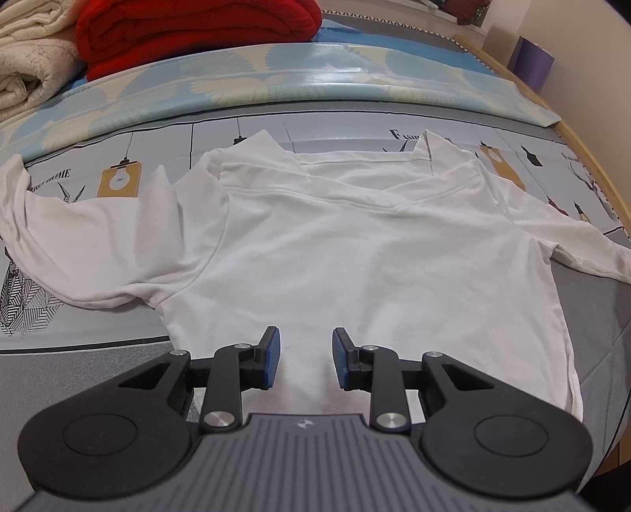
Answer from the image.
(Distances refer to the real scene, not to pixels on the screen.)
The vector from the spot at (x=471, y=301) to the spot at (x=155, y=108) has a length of fifty-three centimetres.
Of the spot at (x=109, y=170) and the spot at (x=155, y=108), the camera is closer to the spot at (x=109, y=170).
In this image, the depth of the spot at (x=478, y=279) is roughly thirty centimetres.
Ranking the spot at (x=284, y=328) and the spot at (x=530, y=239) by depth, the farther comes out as the spot at (x=530, y=239).
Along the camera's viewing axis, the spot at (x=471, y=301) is twenty-eight centimetres out.
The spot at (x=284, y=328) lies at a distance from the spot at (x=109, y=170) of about thirty-two centimetres.
